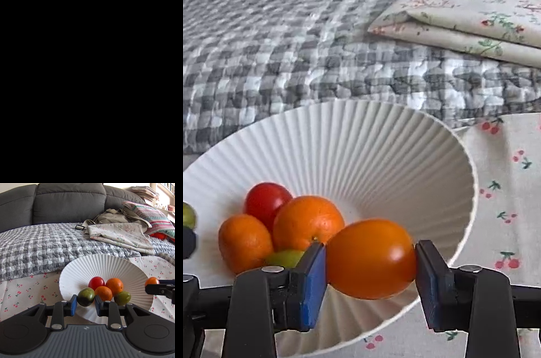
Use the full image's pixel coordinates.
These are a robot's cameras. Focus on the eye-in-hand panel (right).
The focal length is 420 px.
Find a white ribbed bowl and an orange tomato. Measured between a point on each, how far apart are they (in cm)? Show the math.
White ribbed bowl: pixel (371, 144), depth ≈ 30.2 cm
Orange tomato: pixel (371, 258), depth ≈ 12.6 cm
Offset across the image ≈ 3.8 cm
Depth offset = 30.2 − 12.6 = 17.6 cm
Total distance = √(offset across the image² + depth offset²) = √(3.8² + 17.6²) = 18.0 cm
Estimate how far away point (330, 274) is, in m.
0.130
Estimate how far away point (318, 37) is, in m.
0.417
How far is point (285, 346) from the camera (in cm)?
17.5
